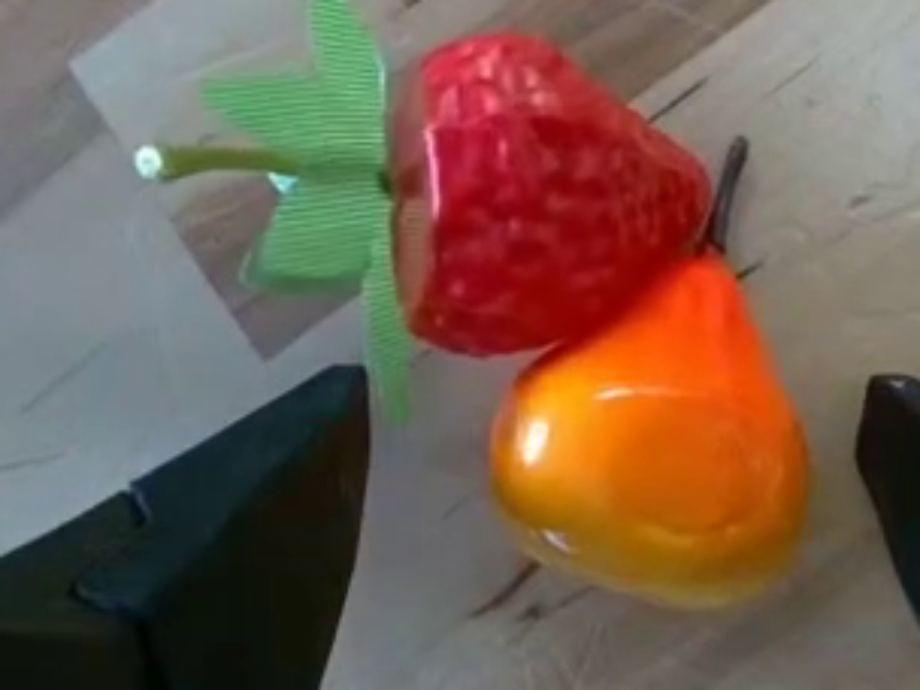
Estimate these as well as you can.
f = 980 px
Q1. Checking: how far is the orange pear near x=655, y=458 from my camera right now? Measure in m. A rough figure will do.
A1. 0.08 meters

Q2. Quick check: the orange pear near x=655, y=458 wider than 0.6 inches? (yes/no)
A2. yes

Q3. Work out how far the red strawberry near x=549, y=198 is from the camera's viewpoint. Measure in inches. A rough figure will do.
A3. 3 inches

